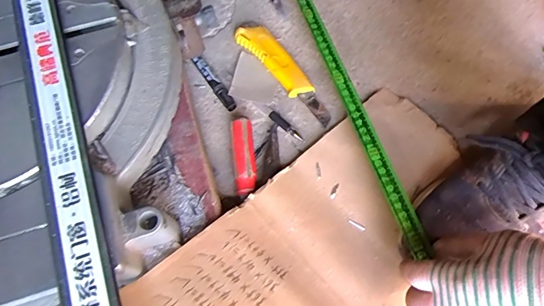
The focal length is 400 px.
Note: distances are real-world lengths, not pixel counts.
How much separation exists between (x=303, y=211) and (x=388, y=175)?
9.7 centimetres

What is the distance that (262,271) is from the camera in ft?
1.209

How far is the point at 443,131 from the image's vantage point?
0.465 meters

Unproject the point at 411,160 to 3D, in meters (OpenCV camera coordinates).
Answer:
(0.161, 0.008, 0.460)

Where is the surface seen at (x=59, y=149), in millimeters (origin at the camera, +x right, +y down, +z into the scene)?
(-178, -3, 334)

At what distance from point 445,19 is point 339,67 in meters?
0.191

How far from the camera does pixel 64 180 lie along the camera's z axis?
32.4cm

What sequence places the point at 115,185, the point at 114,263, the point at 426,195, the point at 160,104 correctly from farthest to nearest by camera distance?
the point at 426,195
the point at 160,104
the point at 115,185
the point at 114,263

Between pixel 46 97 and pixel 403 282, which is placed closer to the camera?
pixel 46 97

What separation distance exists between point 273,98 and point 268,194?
0.128 meters

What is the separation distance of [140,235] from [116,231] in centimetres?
1.9

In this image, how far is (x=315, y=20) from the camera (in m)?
0.495

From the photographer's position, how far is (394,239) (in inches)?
16.51

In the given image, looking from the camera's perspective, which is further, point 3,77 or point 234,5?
point 234,5

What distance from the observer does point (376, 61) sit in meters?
0.515

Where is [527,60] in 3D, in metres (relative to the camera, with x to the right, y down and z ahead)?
(0.332, -0.120, 0.516)

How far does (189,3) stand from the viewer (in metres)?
0.408

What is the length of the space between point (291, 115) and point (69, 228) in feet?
0.882

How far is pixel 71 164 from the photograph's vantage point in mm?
328

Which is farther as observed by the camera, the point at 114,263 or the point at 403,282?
the point at 403,282

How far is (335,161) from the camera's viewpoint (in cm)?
45.1

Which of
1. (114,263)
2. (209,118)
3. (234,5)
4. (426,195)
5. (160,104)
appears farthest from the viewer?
(234,5)

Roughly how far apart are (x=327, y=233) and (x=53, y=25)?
1.108 feet
